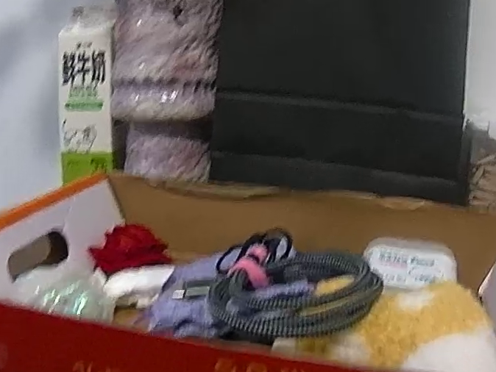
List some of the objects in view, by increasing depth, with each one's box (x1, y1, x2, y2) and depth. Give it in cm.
coiled black cable: [208, 251, 383, 342], 27.6 cm
red fabric rose: [88, 224, 173, 276], 37.9 cm
milk carton: [59, 7, 114, 184], 59.2 cm

